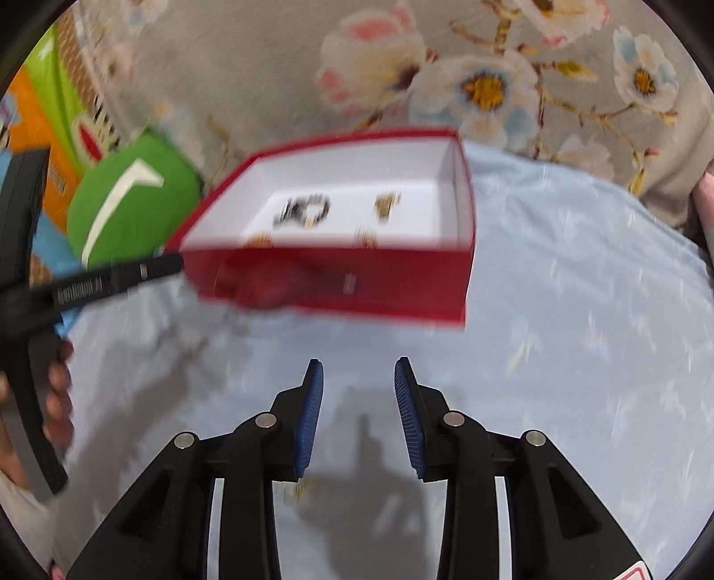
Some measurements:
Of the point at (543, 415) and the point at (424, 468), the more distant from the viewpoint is the point at (543, 415).
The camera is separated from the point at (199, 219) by 0.311 meters.
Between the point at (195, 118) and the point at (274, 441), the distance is 0.585 meters.
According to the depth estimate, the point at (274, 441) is 0.070 meters from the camera.
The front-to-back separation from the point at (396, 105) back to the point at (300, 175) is 0.066 meters.
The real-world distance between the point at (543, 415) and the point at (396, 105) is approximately 0.444 meters.
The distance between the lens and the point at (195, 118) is 0.382 meters.
